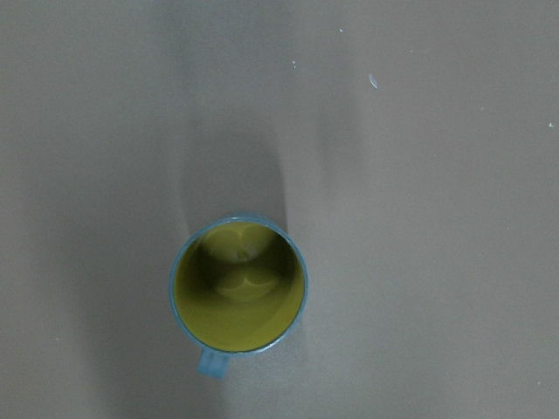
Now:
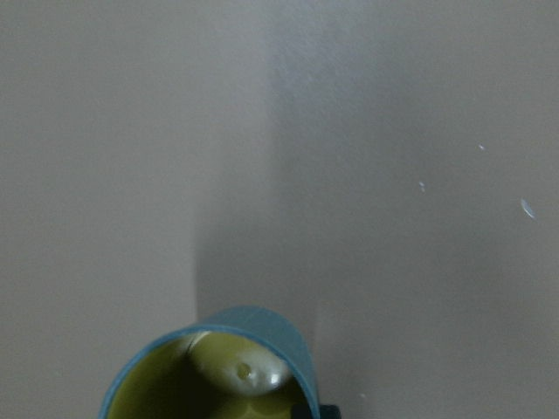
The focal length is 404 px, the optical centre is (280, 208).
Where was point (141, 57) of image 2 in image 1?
out of view
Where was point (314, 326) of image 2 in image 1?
[213, 183]
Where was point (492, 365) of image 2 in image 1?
[345, 199]
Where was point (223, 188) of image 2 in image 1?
[123, 69]
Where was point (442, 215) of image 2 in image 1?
[310, 88]
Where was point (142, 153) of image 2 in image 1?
[39, 36]
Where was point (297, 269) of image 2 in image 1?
[195, 137]
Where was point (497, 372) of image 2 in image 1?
[348, 204]
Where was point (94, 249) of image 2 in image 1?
[6, 130]
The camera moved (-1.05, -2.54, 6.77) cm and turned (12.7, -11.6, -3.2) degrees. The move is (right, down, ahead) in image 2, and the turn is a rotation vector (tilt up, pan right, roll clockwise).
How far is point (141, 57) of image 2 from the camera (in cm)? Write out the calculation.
Match in image 1: out of view, so can't triangulate
Estimated depth ≈ 30.9 cm
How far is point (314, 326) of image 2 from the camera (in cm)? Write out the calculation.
Match in image 1: (213, 183)
Lens distortion: small
Without the rotation = (213, 183) rotated by (-12.7, 11.6, 3.2) degrees = (294, 272)
Parallax in y = 272 - 326 = -54 px
Pixels from centre = 272 - 208 = 64 px
Depth = (focal length · move down - pixels from centre · move ahead) / parallax = (404 · (-2.54) - 64 · 6.77) / (-54) = (-1026.16 - 433.28) / (-54) = -1459.44 / (-54) = 27.0 cm
